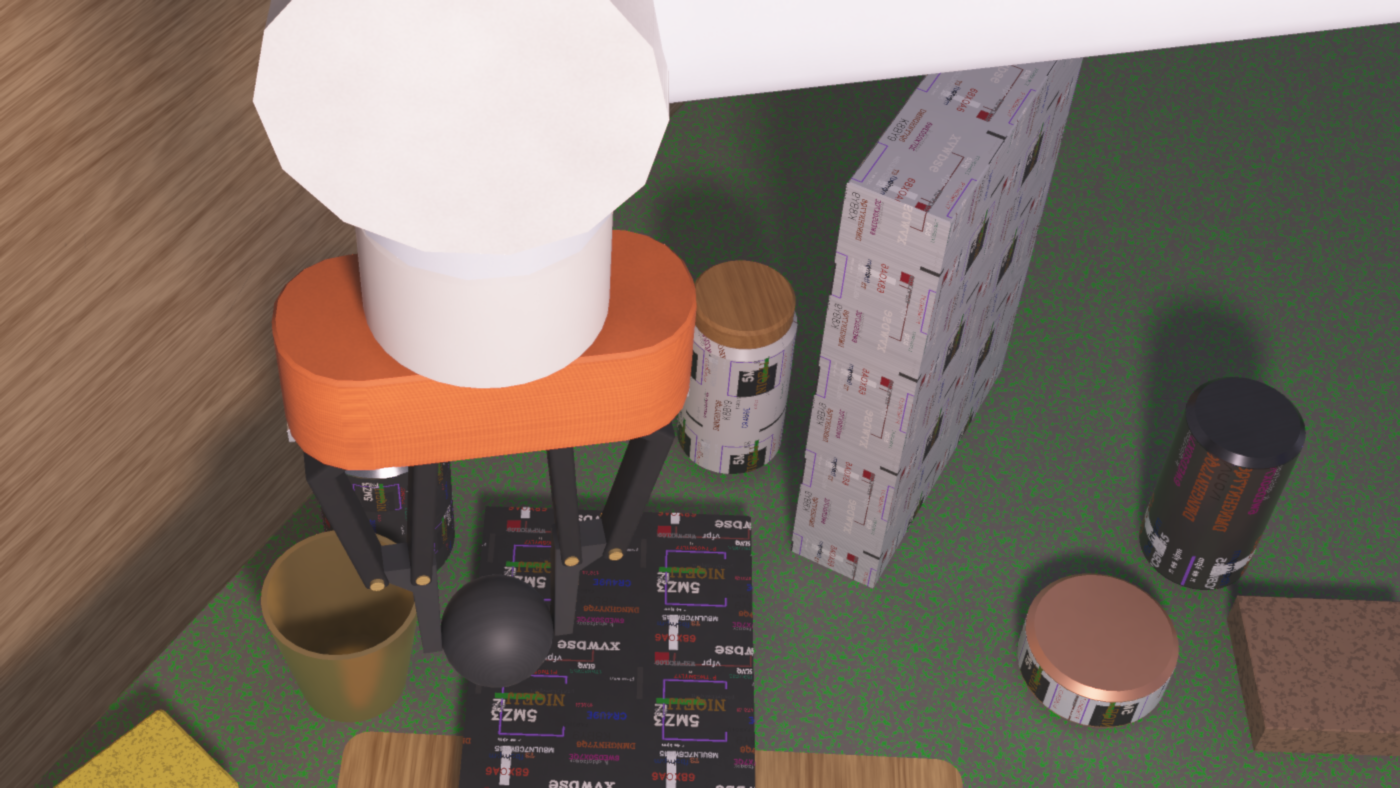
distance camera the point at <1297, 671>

107 cm.

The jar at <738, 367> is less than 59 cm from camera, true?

No.

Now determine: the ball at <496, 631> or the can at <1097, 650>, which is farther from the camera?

The can.

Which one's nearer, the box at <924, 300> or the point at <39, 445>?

The box at <924, 300>.

